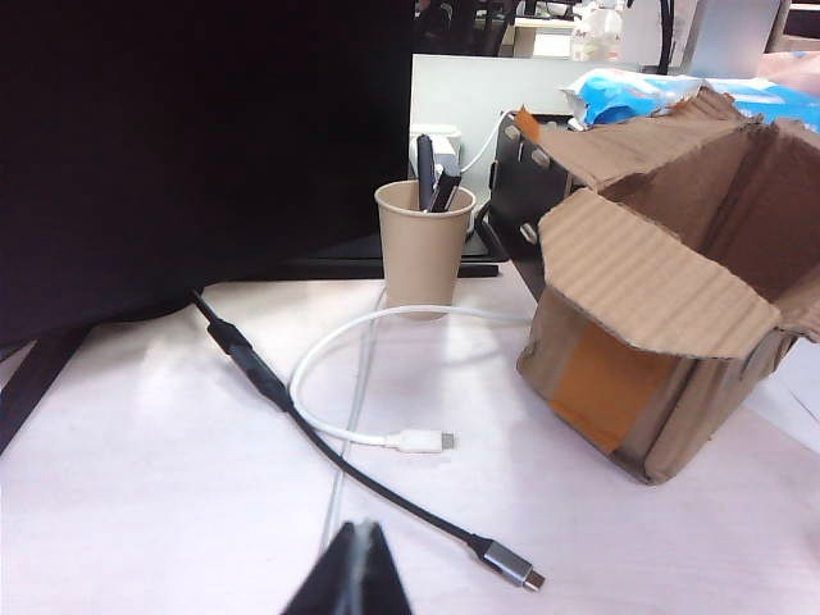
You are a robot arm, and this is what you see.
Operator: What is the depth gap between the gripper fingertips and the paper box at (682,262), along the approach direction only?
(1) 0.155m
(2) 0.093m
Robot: 1
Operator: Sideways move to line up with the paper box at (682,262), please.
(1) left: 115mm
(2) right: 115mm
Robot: 2
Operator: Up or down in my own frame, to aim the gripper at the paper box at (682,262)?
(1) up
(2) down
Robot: 2
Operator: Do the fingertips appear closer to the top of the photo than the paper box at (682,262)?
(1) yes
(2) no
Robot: 2
